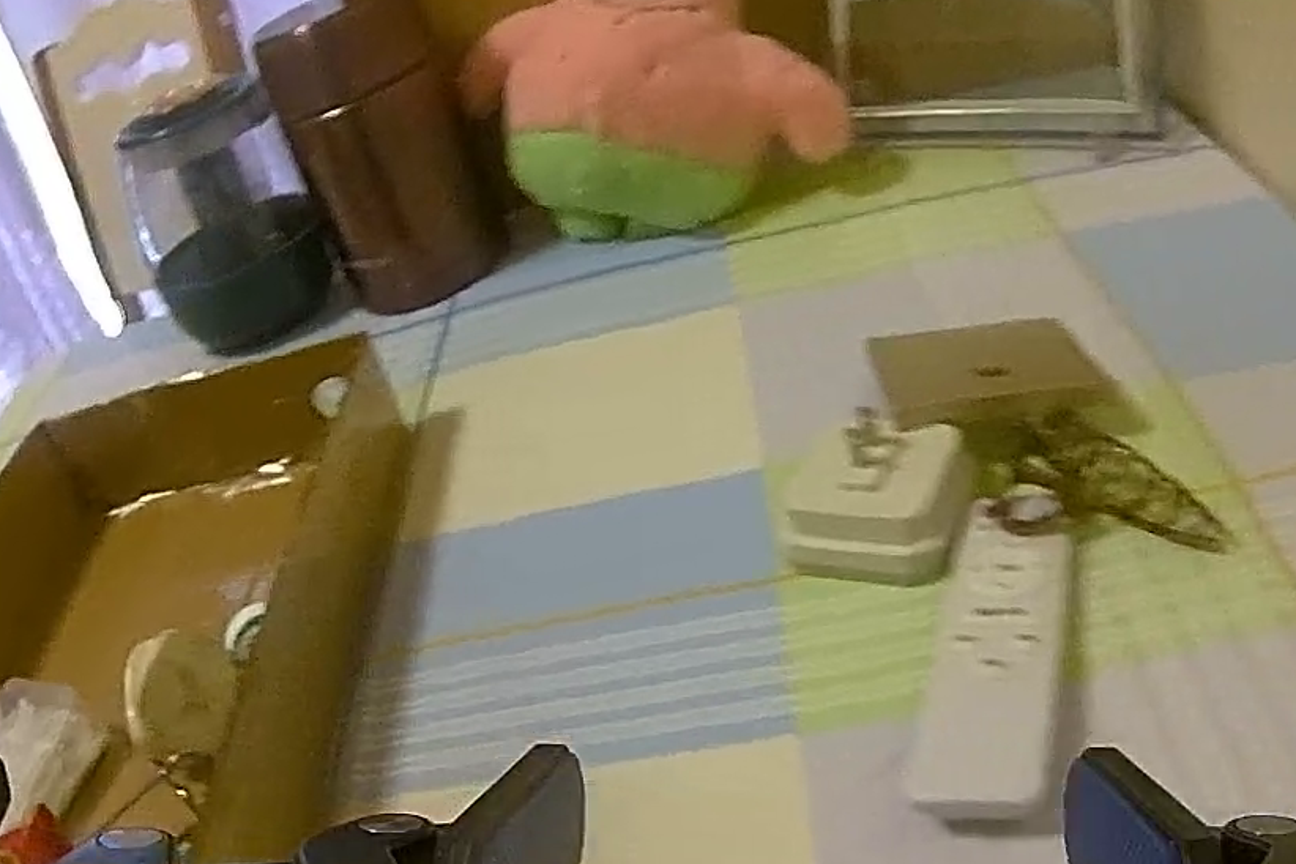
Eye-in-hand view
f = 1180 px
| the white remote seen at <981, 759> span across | 39 mm |
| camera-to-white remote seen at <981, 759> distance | 325 mm |
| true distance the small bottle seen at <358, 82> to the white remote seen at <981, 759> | 525 mm |
